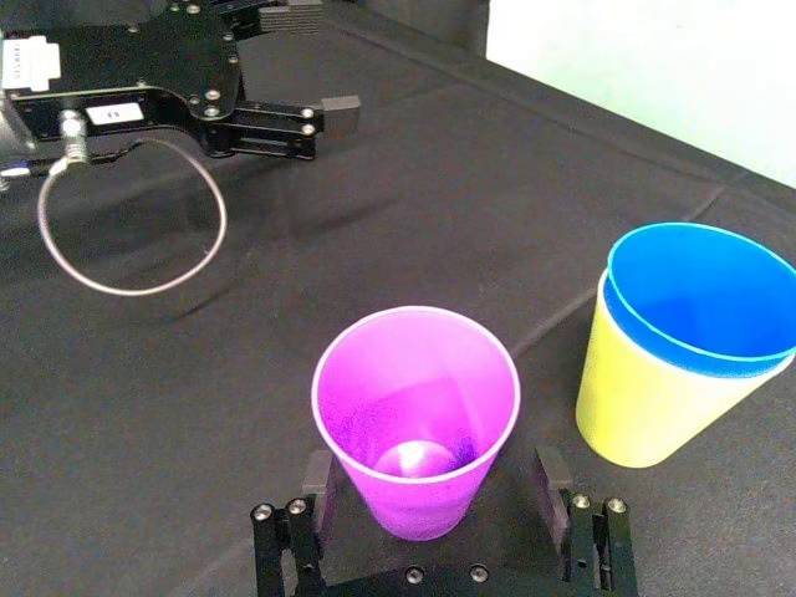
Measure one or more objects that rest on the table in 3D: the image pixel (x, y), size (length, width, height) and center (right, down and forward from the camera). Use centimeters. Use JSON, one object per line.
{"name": "purple plastic cup", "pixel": [417, 404], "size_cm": [6.2, 5.9, 8.1], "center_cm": [0.7, 5.5, 18.0]}

